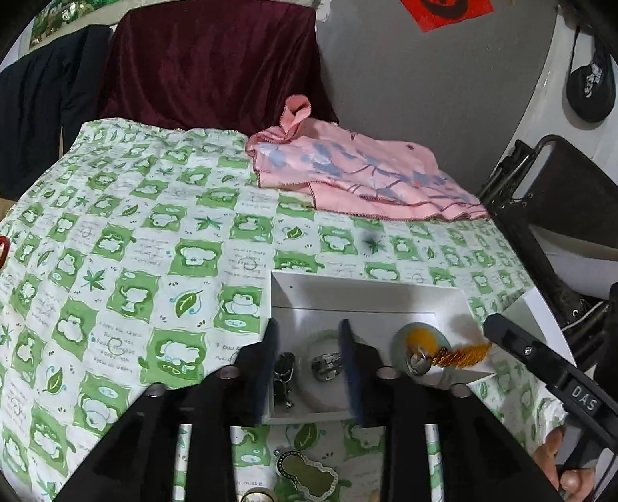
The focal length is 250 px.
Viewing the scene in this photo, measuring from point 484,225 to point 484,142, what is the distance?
0.409 metres

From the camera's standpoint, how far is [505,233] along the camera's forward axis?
1.805ft

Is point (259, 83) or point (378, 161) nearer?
point (259, 83)

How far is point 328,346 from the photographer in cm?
17.8

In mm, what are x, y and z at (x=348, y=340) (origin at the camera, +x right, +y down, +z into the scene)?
(17, 38, 100)

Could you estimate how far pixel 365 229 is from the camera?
0.301 m

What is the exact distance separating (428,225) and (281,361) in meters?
0.325

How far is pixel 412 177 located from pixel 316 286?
406mm

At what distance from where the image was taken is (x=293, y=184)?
30.4 cm

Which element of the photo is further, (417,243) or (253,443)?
(417,243)

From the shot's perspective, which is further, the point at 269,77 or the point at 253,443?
the point at 269,77

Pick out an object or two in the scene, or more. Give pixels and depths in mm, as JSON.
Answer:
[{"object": "box", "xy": [348, 289], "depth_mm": 182}]

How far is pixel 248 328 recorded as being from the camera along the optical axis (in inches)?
6.77

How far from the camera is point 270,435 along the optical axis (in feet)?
0.398

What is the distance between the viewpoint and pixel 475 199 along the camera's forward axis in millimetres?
507

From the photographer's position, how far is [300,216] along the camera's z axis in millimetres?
282

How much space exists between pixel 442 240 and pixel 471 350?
8.72 inches

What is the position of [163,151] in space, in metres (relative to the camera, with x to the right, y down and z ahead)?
(-0.224, -0.157, 0.310)
